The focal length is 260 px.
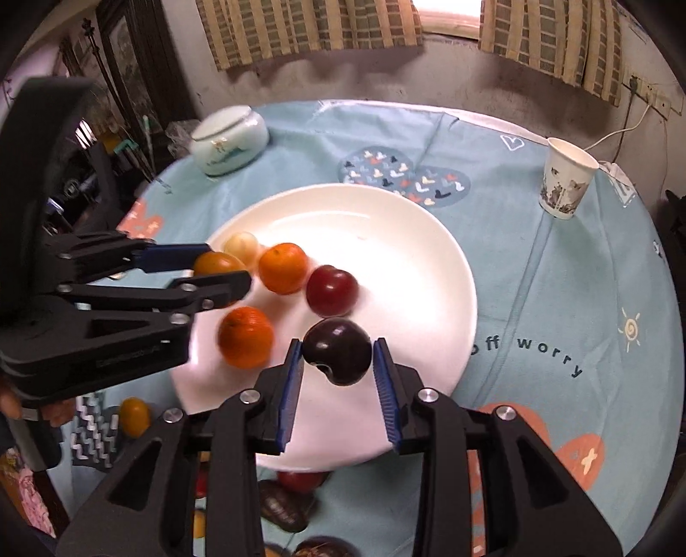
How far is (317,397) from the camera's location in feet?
0.567

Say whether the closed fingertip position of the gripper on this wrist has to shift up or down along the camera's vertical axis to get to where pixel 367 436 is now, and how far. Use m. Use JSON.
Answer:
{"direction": "down", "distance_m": 0.059}

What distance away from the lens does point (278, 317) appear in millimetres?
217

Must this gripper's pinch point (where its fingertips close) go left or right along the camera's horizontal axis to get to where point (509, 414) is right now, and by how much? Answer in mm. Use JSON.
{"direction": "right", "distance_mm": 51}

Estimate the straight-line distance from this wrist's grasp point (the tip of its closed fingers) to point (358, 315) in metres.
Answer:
0.076

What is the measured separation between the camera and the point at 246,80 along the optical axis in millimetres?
911

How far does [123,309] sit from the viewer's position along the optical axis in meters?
0.077

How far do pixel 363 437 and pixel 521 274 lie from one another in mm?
194

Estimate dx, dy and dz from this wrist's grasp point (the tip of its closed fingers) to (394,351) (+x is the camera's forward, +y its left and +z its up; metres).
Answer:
(0.052, -0.038, -0.015)

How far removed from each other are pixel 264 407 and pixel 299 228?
8.35 inches

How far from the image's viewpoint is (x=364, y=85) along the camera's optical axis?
2.583 feet

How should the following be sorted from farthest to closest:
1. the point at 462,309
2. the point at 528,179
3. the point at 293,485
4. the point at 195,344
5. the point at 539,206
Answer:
the point at 528,179
the point at 539,206
the point at 195,344
the point at 462,309
the point at 293,485

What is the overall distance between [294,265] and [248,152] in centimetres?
26.2

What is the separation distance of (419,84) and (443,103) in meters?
0.108

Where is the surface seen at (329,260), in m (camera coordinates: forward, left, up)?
(0.240, 0.010, 0.018)

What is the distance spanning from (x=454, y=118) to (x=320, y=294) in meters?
0.391

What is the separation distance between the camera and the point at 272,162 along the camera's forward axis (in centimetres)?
36.2

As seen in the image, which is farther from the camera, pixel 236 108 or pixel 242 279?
pixel 236 108

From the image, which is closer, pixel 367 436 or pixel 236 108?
pixel 367 436

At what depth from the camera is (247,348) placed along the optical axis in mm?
170

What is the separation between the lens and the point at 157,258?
0.444ft

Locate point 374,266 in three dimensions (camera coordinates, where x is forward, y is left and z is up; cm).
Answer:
(22.8, -3.0, 1.2)

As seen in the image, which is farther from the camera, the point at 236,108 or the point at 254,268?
the point at 236,108

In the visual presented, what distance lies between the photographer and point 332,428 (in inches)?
6.12

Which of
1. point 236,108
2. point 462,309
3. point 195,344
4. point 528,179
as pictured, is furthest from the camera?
point 236,108

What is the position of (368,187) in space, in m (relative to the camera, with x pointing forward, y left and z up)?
(0.245, -0.027, 0.090)

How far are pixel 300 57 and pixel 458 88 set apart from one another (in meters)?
0.611
